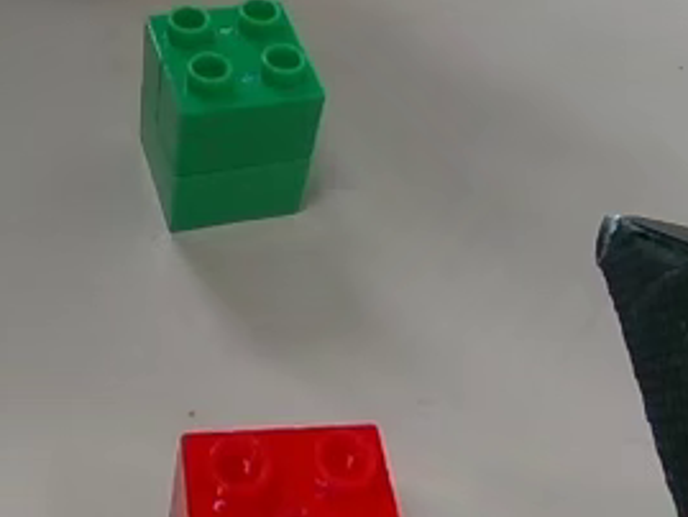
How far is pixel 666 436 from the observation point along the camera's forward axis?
0.10 metres

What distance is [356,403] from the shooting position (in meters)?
0.20

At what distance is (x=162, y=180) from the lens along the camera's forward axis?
0.22 meters

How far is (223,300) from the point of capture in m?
0.21

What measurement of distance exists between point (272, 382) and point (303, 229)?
4.0 cm

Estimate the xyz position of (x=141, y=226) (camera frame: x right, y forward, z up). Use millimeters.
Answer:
(-45, 221, 7)

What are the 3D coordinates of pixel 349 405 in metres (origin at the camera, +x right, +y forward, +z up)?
(0.000, 0.204, -0.028)

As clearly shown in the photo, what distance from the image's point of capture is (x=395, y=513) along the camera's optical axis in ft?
0.52

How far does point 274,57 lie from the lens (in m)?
0.21

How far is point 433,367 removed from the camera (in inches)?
8.42

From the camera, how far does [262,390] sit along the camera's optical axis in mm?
203

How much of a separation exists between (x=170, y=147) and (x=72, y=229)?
30 mm

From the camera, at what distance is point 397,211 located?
23.8 cm

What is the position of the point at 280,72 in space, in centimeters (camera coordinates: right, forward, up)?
(-1.3, 20.2, 3.7)
